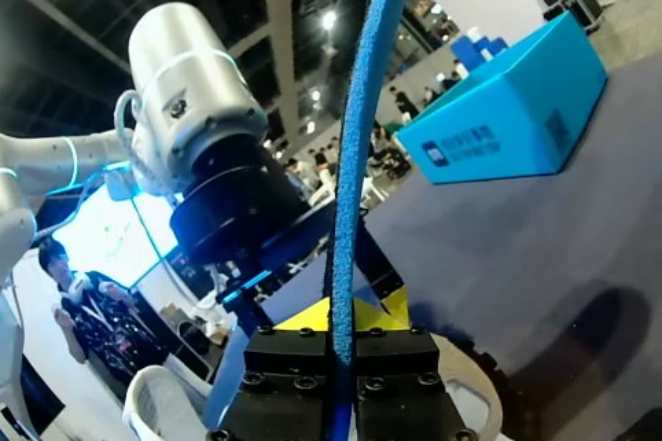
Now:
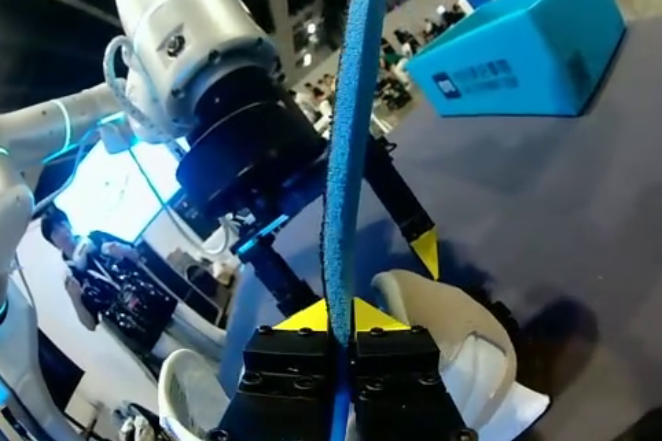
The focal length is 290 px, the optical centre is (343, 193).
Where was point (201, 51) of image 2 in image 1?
[199, 116]
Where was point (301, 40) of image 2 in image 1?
[305, 107]
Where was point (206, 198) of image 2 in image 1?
[194, 244]
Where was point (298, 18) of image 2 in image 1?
[303, 84]
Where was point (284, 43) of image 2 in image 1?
[289, 108]
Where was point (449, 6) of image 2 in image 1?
[448, 73]
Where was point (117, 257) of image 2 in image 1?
[113, 298]
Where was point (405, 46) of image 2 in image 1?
[406, 115]
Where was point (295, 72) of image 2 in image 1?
[298, 139]
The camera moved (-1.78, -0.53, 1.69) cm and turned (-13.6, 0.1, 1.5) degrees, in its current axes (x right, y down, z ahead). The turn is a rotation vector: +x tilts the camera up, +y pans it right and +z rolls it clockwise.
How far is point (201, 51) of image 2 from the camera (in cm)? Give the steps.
Match in image 1: (199, 116)
Lens distortion: too large to triangulate
Depth ≈ 14.8 cm
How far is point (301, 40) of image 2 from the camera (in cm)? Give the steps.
Match in image 1: (305, 107)
Lens distortion: too large to triangulate
Depth ≈ 627.7 cm
